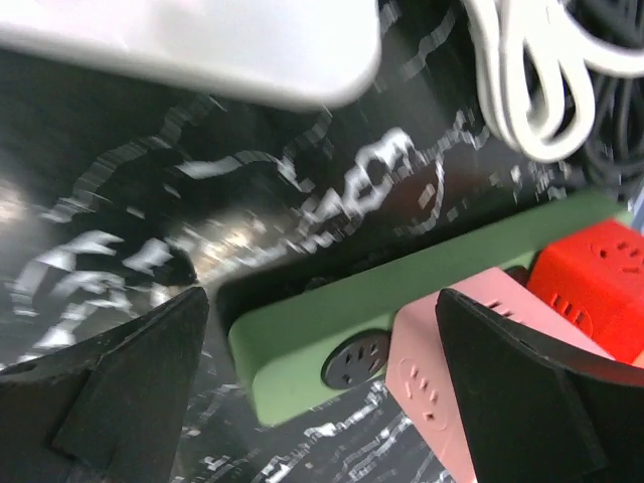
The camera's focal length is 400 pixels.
Question: From the viewpoint of someone facing the lens, which side is the red adapter @ <587, 276> on when compared to the green power strip, left or right?
Answer: Left.

Question: Quick one: tapping the green power strip to move it farther from the red adapter @ <587, 276>. right or left side, as seen in the image?
Answer: Right.

Question: Which of the red adapter @ <587, 276> or the pink adapter @ <419, 382> has the larger y coordinate if y increases upward in the image?
Answer: The red adapter.

Question: If a marble started at the pink adapter @ <419, 382> and rolled straight toward the right edge of the photo, would it cross the photo's centre line?
Answer: No.

